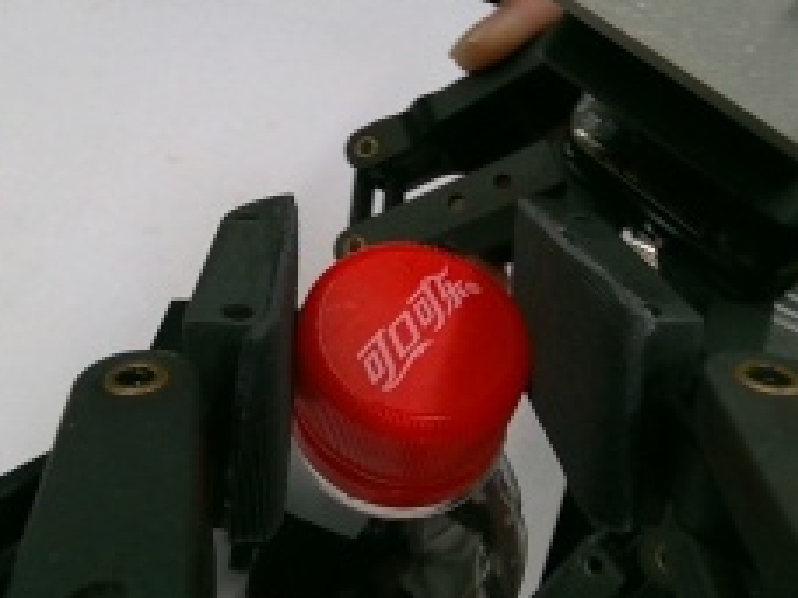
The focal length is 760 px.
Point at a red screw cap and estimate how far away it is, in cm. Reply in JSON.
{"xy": [411, 368], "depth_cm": 9.6}
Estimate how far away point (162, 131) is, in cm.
39.0
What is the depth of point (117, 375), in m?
0.07
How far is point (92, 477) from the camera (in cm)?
5.8
